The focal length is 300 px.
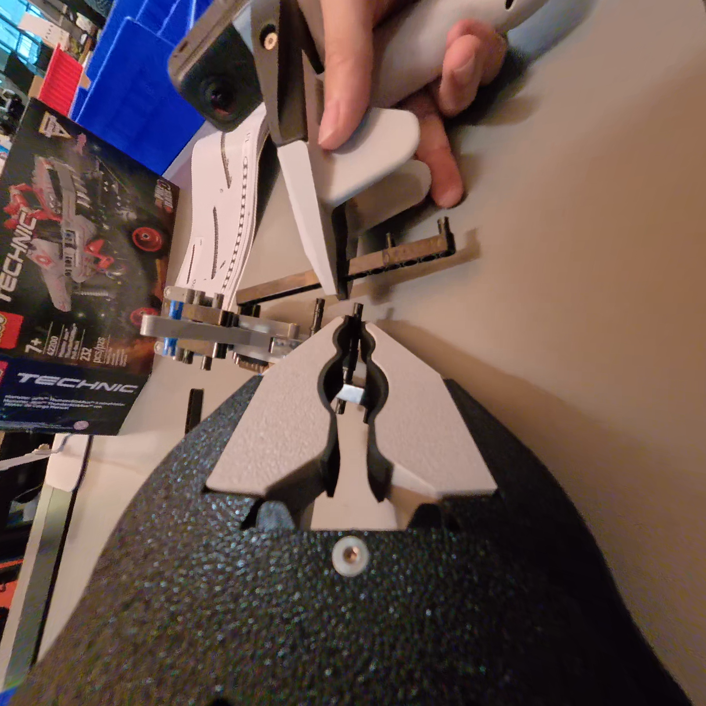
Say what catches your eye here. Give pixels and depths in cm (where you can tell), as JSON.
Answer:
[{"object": "beige table", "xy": [554, 363], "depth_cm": 11.2}, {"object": "white instruction booklet", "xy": [221, 214], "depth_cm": 28.8}, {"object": "lego box", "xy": [76, 267], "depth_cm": 29.0}, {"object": "part-built lego model", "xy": [214, 332], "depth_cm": 14.1}, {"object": "small black pin", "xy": [350, 355]}, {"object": "long black beam", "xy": [401, 256], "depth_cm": 13.3}]

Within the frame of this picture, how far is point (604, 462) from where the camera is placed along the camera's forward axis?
9.8 cm

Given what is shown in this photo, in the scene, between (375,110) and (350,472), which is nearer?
(375,110)

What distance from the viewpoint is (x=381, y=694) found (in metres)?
0.037

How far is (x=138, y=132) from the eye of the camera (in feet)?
1.306

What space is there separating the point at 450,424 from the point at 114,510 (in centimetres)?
37.9

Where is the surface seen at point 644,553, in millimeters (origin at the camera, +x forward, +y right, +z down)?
(89, 87, 60)

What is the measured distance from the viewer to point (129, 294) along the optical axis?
1.061 feet

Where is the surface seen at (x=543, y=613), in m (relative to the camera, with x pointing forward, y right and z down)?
(0.044, 0.028, 0.038)

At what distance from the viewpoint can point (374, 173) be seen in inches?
4.91

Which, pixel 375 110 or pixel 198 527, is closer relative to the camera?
pixel 198 527

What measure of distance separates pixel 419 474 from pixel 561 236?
0.115 m

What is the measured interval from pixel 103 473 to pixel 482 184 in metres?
0.460

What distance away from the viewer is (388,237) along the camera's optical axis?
0.455 ft

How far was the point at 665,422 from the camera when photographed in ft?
0.302

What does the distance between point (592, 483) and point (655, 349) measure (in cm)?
4.9

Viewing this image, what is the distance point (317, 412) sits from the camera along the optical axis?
8.3cm

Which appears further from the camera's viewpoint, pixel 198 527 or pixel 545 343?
pixel 545 343
